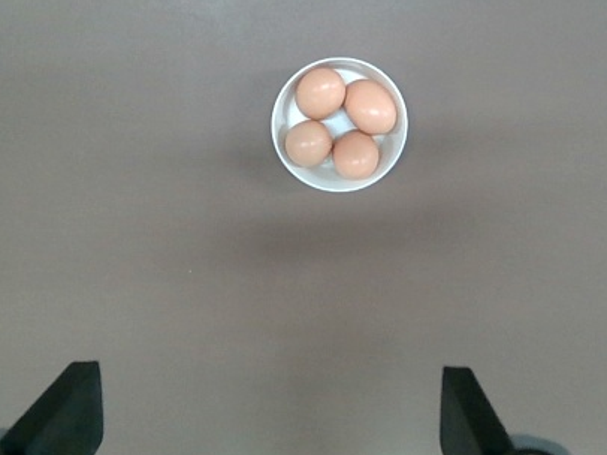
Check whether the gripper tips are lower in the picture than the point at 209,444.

No.

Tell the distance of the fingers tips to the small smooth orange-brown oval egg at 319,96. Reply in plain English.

Measured from the fingertips, the small smooth orange-brown oval egg at 319,96 is 14.0in away.

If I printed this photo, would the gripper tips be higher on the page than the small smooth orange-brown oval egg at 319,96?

No.

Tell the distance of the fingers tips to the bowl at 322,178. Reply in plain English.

Measured from the fingertips, the bowl is 14.3in away.

